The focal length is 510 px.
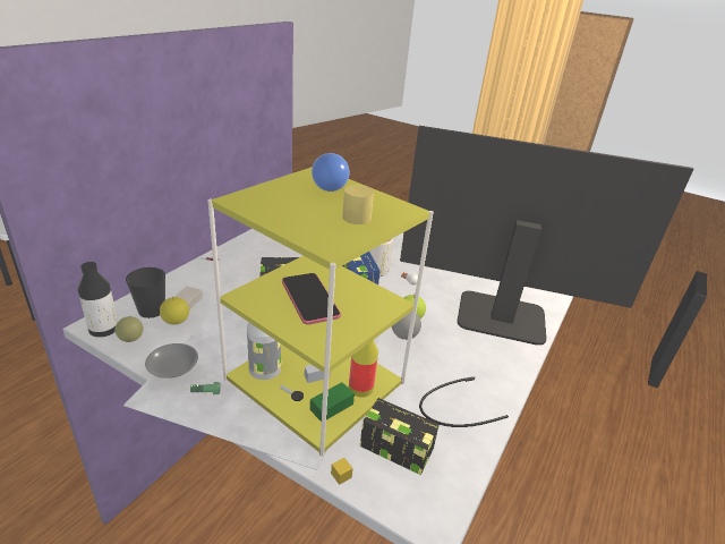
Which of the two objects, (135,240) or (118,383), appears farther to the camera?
(118,383)

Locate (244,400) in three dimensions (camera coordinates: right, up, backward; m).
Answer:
(-0.236, -0.256, -1.014)

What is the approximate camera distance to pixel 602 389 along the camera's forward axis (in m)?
2.32

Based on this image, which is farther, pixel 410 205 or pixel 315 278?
pixel 315 278

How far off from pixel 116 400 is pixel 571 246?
4.273ft

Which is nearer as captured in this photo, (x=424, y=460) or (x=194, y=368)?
(x=424, y=460)

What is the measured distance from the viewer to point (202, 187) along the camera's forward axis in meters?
1.48

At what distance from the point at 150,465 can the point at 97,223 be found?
2.961 feet

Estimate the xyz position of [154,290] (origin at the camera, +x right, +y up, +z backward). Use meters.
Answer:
(-0.476, -0.043, -1.165)

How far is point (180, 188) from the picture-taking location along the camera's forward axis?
1.41 meters

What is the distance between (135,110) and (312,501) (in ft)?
4.37

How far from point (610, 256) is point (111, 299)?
44.22 inches

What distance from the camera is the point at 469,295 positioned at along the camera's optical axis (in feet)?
4.53

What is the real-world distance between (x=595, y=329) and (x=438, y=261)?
1.80 meters

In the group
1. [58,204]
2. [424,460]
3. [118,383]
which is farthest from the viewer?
[118,383]

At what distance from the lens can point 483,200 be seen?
3.843 feet

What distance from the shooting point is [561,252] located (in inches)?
46.73

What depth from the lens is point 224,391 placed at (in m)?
1.03

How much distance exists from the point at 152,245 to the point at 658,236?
1252mm

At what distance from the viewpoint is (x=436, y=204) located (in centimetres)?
120.6

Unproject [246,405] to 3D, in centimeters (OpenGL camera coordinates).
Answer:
(-22.9, -26.3, -100.5)

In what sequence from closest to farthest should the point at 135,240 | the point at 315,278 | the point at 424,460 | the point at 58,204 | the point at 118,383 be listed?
the point at 424,460 < the point at 315,278 < the point at 58,204 < the point at 135,240 < the point at 118,383

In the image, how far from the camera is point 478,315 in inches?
51.41
